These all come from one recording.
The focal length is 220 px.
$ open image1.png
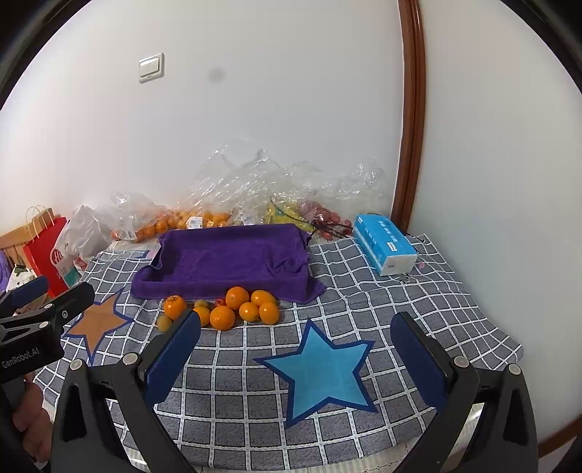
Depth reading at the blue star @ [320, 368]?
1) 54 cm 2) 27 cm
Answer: 2
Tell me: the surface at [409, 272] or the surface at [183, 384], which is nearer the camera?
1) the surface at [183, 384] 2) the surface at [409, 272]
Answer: 1
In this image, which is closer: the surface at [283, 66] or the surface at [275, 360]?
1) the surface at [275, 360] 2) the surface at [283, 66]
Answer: 1
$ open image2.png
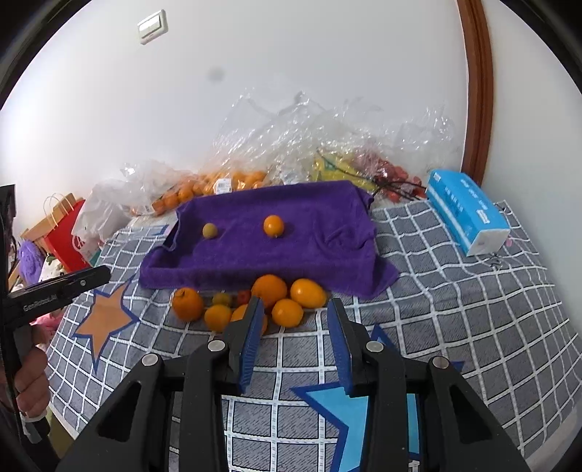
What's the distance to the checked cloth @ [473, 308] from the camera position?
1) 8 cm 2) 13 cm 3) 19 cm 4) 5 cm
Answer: 3
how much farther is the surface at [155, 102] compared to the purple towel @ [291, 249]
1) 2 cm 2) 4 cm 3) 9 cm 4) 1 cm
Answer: 3
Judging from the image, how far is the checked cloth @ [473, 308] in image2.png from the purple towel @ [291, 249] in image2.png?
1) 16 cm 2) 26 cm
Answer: 2
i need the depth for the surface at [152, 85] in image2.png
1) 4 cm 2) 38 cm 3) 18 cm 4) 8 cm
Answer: 2
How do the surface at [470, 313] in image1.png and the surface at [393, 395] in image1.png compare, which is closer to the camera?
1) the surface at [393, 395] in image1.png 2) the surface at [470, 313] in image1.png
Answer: 1
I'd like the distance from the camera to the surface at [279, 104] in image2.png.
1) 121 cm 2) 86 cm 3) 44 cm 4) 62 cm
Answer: 3
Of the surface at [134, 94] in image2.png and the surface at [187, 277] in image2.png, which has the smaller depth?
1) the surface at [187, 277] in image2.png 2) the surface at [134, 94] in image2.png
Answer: 1
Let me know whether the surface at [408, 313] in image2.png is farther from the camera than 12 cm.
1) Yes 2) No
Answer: 1
